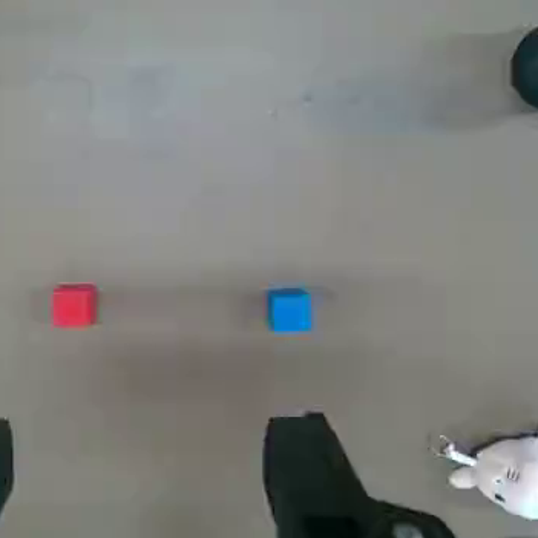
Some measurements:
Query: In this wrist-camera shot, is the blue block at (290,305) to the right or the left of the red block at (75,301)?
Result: Right
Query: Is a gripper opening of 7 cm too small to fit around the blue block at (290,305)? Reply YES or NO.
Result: NO
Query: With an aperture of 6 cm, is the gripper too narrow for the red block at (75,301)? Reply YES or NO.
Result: NO
